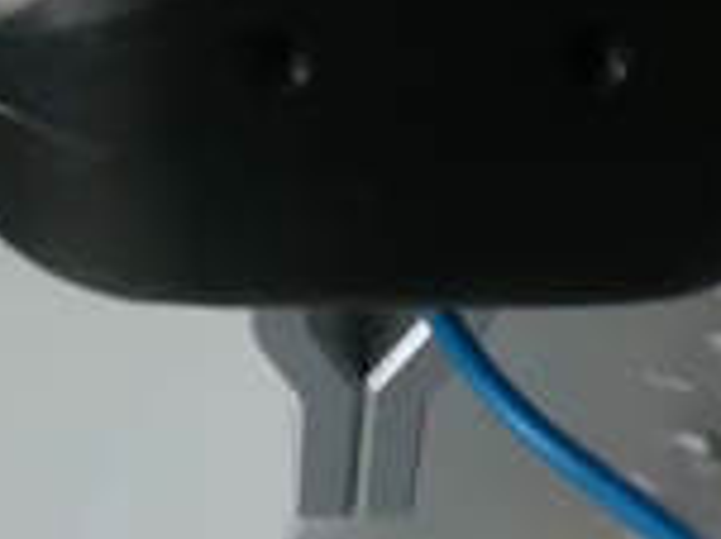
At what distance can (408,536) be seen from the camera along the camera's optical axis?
234 millimetres

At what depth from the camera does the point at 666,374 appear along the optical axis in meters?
0.242

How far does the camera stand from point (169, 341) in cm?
26.8

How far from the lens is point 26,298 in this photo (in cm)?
28.0

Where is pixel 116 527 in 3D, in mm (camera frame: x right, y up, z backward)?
(-42, -45, -247)

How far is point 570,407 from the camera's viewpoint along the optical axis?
0.242 meters

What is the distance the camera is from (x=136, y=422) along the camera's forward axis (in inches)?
10.17

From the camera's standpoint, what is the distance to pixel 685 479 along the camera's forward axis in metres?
0.231

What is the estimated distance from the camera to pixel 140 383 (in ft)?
0.864

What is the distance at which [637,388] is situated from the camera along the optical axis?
0.242 metres
